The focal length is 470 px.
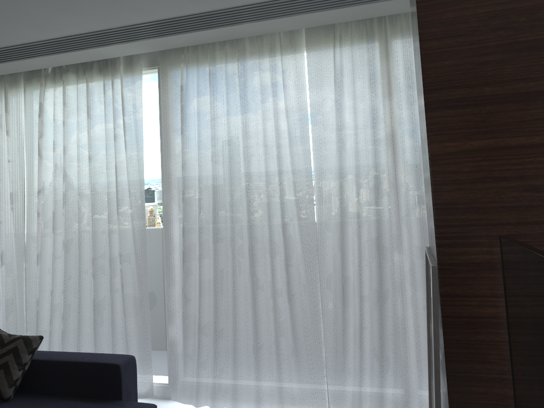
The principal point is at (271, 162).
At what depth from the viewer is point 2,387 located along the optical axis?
2740 mm

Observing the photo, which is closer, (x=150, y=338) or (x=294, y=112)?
(x=294, y=112)

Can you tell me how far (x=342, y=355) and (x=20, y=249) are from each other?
267cm

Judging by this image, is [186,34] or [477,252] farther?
[186,34]

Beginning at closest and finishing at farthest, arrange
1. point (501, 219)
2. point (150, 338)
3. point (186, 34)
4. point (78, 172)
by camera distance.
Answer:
1. point (501, 219)
2. point (186, 34)
3. point (150, 338)
4. point (78, 172)

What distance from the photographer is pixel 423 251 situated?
113 inches

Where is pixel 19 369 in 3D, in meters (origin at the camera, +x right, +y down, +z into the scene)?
(-1.52, 1.25, 2.82)

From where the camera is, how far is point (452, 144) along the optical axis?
1316 millimetres

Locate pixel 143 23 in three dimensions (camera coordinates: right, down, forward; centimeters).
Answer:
(-80, -86, 292)

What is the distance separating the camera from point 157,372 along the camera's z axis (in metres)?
3.52

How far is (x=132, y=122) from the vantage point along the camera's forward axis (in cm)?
362

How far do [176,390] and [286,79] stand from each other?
2.30m

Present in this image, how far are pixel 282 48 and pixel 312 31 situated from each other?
9.1 inches

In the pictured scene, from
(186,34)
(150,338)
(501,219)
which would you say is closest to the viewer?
(501,219)

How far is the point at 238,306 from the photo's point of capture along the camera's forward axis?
321 centimetres

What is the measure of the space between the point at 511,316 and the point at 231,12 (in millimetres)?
2270

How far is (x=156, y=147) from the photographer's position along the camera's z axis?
365cm

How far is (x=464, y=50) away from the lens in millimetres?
1323

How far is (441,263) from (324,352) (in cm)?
198

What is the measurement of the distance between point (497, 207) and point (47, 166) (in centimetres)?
348

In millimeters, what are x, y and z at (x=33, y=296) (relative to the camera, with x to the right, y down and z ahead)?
(-1916, 1075, 3765)

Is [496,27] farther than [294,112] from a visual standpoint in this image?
No

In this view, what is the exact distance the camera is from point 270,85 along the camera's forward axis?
327cm
